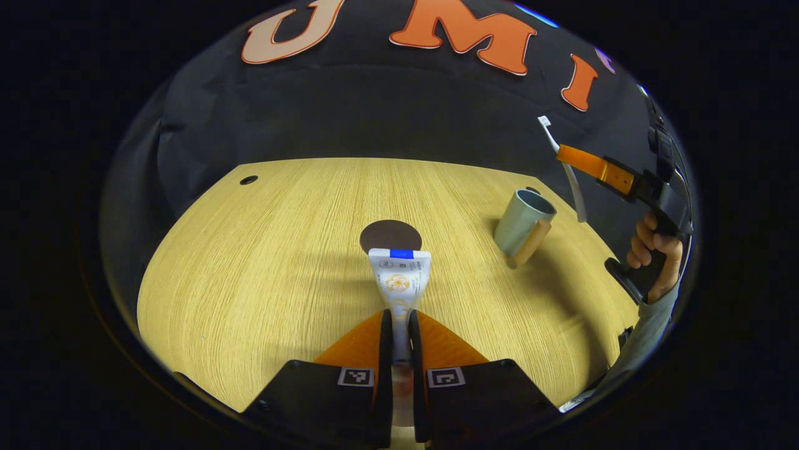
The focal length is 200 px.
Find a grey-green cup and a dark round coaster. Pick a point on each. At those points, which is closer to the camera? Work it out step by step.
Grey-green cup: at (521, 222), depth ≈ 24.7 cm
Dark round coaster: at (389, 236), depth ≈ 29.1 cm
Compare the depths: 24.7 < 29.1
Closer: grey-green cup
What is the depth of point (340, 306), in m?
0.193
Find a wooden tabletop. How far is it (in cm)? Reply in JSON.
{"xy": [249, 281], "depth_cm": 19.5}
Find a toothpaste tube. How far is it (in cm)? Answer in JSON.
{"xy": [399, 281], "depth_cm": 14.0}
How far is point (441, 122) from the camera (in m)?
0.473
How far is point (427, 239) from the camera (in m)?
0.293
